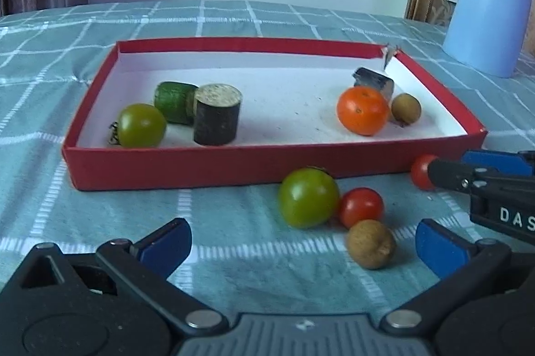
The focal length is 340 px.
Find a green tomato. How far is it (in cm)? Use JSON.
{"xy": [141, 124], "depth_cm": 20.5}
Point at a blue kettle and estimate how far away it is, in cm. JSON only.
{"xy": [490, 9], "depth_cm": 49.3}
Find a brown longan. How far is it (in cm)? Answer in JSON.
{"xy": [370, 243], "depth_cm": 16.5}
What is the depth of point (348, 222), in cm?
18.8
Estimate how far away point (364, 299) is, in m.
0.154
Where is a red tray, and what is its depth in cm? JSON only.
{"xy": [232, 165], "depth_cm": 19.8}
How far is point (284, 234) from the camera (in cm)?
18.7
